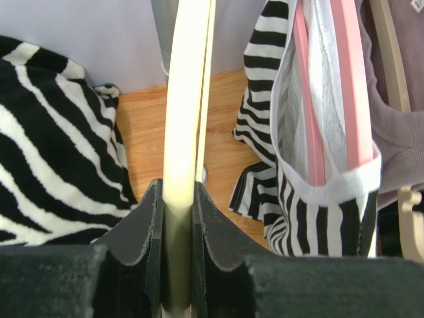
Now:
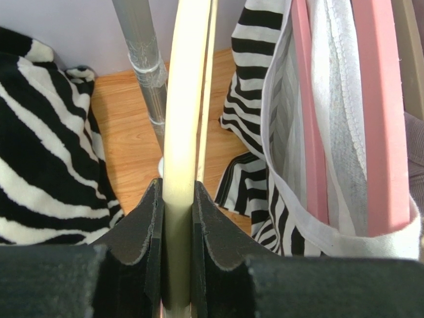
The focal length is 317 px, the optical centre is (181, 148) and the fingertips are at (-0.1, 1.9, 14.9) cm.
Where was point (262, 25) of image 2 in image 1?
[270, 43]
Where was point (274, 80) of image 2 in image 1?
[281, 89]
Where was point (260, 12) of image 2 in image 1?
[268, 33]
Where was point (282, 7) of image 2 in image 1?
[286, 28]
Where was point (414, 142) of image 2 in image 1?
[394, 129]
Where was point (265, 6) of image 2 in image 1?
[272, 27]
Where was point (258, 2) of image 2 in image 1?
[266, 24]
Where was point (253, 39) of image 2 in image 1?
[262, 56]
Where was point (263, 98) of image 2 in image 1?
[272, 106]
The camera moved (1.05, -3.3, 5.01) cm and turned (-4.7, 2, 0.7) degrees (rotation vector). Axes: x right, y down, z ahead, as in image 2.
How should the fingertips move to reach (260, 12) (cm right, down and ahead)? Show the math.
Match in image 1: (268, 33)
Lens distortion: small
With the camera's turn undone = (268, 33) rotated by (4.7, -2, -0.7) degrees = (257, 3)
Shift in y = 3 − 12 = -9 px, too small to triangulate
Estimated depth ≈ 32.7 cm
Right of the camera ≈ 8.3 cm
Down from the camera ≈ -14.1 cm
From the fingertips = (right, down, depth) − fingertips = (8.3, -14.1, 32.7) − (-0.1, 1.9, 14.9) = (8.4, -16.0, 17.8) cm
Between the fingers? no
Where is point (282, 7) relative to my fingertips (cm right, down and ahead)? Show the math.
Match in image 1: (286, 28)
Lens distortion: small, but the point shifts too little to triangulate reliably
Estimated depth ≈ 31.0 cm
Right of the camera ≈ 10.0 cm
Down from the camera ≈ -14.0 cm
From the fingertips = (right, down, depth) − fingertips = (10.0, -14.0, 31.0) − (-0.1, 1.9, 14.9) = (10.1, -15.9, 16.1) cm
Between the fingers? no
